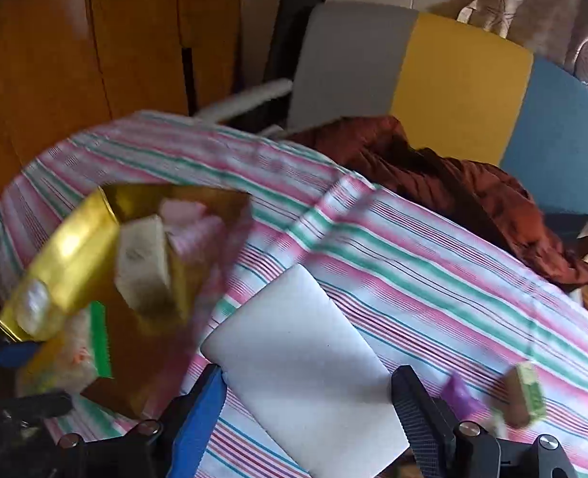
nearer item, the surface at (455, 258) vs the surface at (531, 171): The surface at (455, 258)
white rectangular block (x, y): (310, 377)
